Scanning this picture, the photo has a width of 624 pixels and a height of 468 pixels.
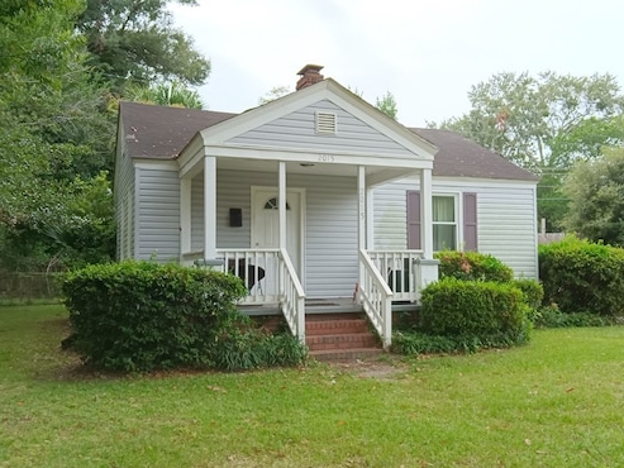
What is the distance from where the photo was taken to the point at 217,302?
7.49m

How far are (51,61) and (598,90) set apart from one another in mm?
40251

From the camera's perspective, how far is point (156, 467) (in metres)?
3.95

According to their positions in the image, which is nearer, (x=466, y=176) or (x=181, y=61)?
(x=466, y=176)

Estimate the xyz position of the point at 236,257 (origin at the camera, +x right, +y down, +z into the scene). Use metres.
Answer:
(-1.17, 0.36, 8.64)

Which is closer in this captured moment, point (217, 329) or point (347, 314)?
point (217, 329)

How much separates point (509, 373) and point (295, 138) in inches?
189

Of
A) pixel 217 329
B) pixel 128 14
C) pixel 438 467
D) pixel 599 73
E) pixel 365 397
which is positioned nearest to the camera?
pixel 438 467

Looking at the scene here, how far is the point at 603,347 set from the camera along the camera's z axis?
8.67 meters

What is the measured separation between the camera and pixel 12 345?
1000 cm

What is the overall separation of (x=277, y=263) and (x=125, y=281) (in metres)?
2.56

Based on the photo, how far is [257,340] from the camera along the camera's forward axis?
786 centimetres

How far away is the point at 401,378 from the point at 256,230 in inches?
202

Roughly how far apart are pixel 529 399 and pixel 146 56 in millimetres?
28226

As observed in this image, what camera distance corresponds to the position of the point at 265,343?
785 centimetres

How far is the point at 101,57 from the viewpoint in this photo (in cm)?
2836

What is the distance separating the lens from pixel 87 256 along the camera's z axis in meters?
14.2

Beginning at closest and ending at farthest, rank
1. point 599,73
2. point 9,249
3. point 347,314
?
point 347,314
point 9,249
point 599,73

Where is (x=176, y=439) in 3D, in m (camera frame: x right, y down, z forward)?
(-1.10, 1.68, 4.56)

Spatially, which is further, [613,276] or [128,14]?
[128,14]

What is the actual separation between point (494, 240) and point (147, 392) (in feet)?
30.9

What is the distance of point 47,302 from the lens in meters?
20.2

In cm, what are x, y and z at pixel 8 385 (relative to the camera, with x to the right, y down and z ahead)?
(-365, 182, 683)
